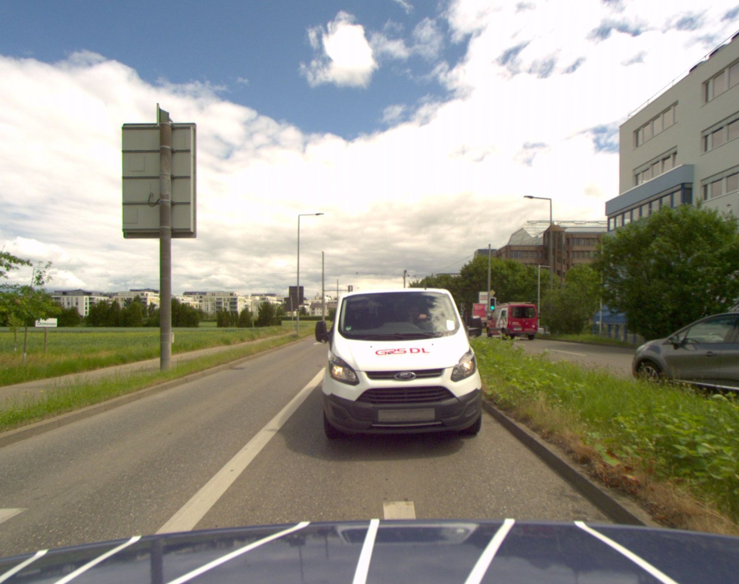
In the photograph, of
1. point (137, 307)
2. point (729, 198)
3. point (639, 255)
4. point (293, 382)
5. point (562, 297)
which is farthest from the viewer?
point (137, 307)

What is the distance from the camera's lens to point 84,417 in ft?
21.4

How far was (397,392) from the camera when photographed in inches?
164

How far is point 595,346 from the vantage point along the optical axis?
20.2m

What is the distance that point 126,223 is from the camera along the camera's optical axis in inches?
482

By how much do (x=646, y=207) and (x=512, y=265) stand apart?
38.2m

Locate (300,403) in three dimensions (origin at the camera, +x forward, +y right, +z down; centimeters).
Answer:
(774, -136, 222)

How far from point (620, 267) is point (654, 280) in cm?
187

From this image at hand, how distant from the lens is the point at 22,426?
19.2 feet

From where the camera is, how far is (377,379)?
4.19 metres

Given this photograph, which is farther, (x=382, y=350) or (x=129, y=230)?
(x=129, y=230)

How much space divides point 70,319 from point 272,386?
78479 mm

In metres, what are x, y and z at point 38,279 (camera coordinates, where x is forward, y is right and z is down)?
(18.81, -15.31, -0.52)

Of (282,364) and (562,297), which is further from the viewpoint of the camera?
(562,297)

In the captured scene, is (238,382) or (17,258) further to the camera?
(17,258)

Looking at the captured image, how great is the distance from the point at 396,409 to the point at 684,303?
640 inches

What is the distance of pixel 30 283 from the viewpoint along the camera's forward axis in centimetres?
1859

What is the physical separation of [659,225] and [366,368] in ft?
56.2

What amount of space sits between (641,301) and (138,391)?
1885cm

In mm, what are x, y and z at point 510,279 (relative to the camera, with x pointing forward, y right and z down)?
(71577, 25498, -2117)

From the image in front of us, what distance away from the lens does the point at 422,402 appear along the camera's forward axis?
4.37 metres

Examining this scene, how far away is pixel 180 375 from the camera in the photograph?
10492 millimetres

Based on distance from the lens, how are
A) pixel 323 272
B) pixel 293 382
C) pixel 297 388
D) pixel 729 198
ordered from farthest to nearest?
pixel 323 272 → pixel 729 198 → pixel 293 382 → pixel 297 388
